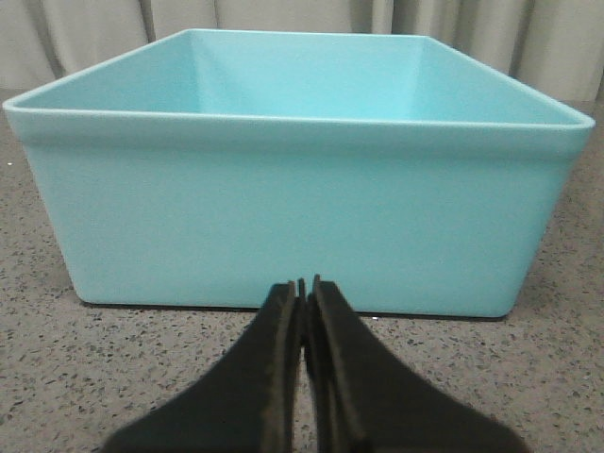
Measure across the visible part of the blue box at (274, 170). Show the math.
Physical size ≈ 22.3 cm
Edges: (28, 162), (565, 180)
Apparent size = √((565 − 28)² + (180 − 162)²) = 537 px
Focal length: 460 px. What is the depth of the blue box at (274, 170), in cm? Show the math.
Distance from the camera = focal length × physical size ÷ apparent size = 460 × 22.3 ÷ 537 = 19.1 cm
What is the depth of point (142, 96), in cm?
33.3
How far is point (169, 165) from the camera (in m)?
0.19
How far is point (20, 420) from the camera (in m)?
0.17
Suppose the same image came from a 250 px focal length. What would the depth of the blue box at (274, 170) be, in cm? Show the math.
Distance from the camera = focal length × physical size ÷ apparent size = 250 × 22.3 ÷ 537 = 10.4 cm
